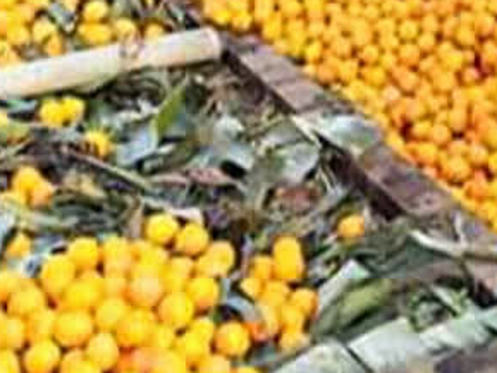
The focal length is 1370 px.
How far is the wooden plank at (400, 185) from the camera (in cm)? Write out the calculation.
Opposite edges: (363, 149), (445, 215)
Actual size ≈ 23.0 cm
Size in the image = sqrt((445 - 363)^2 + (215 - 149)^2) = 105 px
Depth = focal length * actual size / size in the image = 1370 * 23.0 / 105 = 300.1 cm
